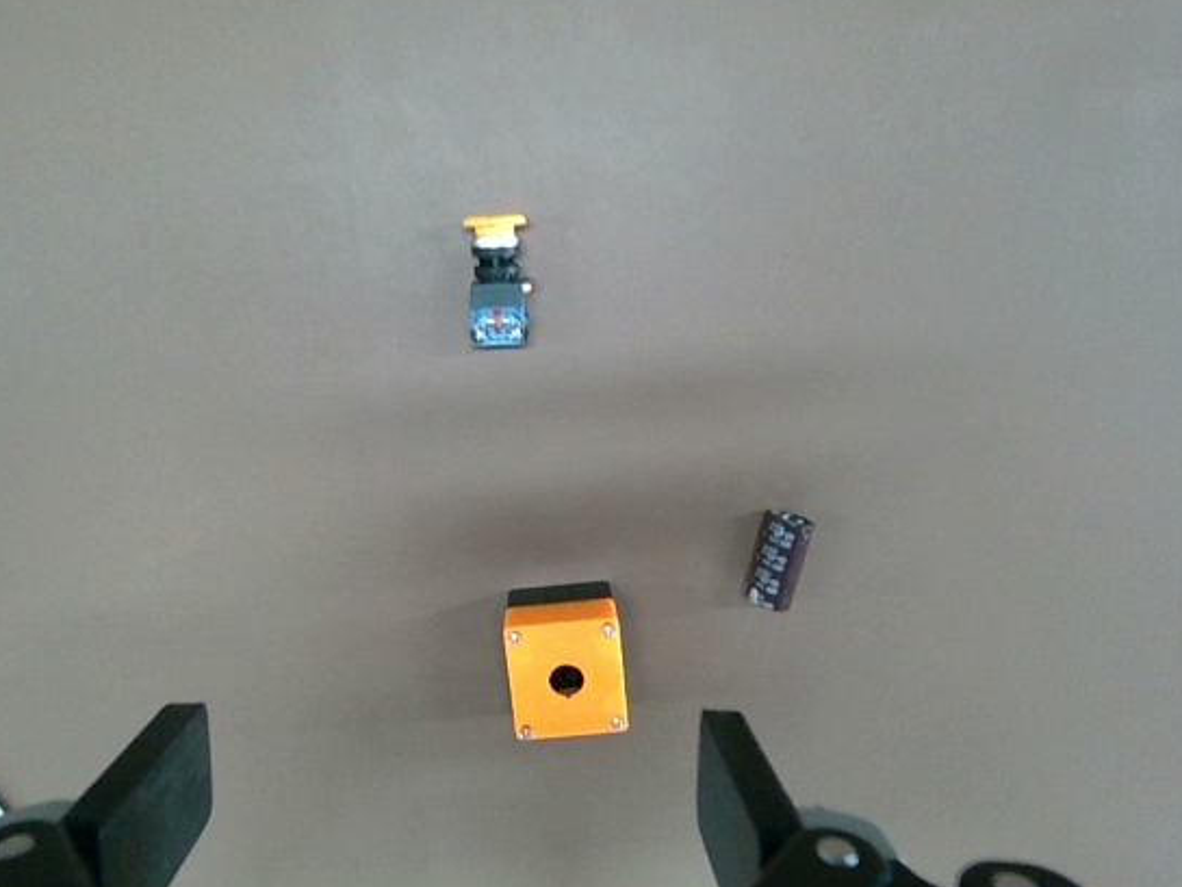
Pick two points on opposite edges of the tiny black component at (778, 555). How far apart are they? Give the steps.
True size ≈ 6.6 cm
Edges: (764, 608), (791, 512)
Apparent size = √((791 − 764)² + (608 − 512)²) = 100 px
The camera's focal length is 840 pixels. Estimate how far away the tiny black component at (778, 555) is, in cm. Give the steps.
Depth = focal length × true size ÷ apparent size = 840 × 6.6 ÷ 100 = 55.4 cm
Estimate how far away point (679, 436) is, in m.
0.555
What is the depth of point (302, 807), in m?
0.620
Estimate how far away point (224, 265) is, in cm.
54.1
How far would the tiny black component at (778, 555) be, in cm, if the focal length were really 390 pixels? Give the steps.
Depth = focal length × true size ÷ apparent size = 390 × 6.6 ÷ 100 = 25.7 cm
